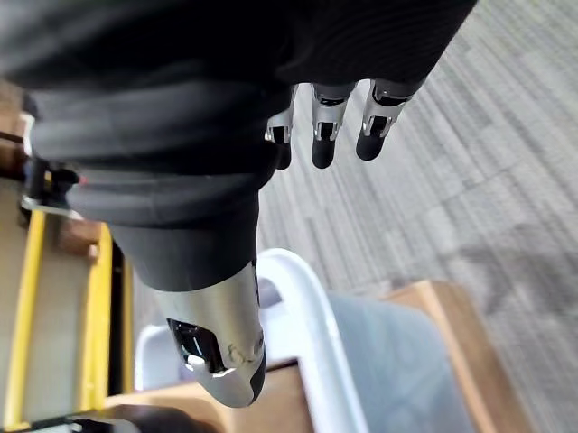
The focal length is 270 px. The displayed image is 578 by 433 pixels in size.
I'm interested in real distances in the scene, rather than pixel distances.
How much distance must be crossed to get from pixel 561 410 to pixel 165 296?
0.672 m

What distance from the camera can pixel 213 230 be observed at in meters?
0.061

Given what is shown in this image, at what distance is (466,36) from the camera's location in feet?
2.128

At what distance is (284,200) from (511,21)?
770mm

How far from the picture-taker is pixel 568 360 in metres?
0.435

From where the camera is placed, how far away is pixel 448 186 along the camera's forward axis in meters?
0.623

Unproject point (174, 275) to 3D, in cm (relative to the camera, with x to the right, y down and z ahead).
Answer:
(-2.5, 1.2, 6.4)

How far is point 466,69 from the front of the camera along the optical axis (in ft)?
2.093

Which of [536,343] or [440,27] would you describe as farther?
[536,343]

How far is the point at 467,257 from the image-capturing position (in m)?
0.571

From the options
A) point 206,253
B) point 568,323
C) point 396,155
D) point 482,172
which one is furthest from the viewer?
point 396,155

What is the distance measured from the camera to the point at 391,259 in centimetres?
69.6

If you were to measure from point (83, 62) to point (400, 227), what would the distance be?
2.396 ft

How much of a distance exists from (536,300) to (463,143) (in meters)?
0.347

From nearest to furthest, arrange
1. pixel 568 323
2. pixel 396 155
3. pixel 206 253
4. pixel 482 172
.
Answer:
pixel 206 253, pixel 568 323, pixel 482 172, pixel 396 155

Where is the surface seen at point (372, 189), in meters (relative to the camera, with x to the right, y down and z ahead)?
(0.256, -0.103, 0.772)

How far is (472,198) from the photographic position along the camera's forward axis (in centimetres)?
58.3

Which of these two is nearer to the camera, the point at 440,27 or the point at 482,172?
the point at 440,27

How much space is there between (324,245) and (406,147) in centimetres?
36.6

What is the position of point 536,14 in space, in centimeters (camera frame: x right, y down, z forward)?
(52.9, -44.0, 54.9)

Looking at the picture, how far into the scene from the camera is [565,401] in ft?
1.404

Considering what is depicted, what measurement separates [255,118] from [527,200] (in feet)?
2.159
